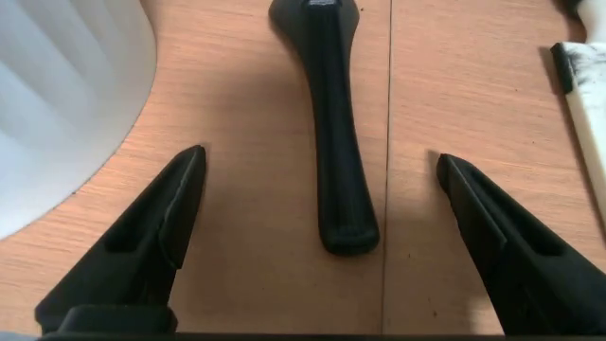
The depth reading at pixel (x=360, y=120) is 17.1 centimeters.
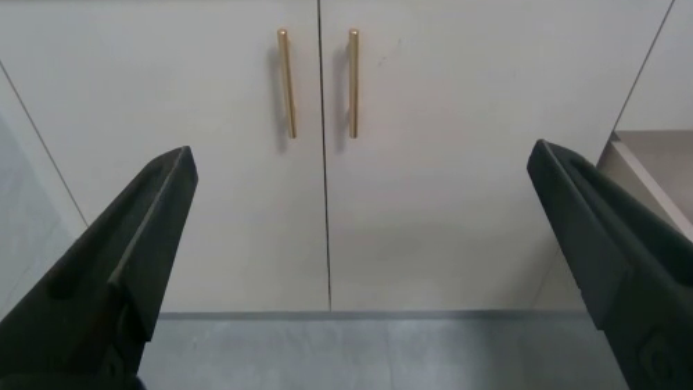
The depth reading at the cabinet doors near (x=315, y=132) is 64.2 centimeters.
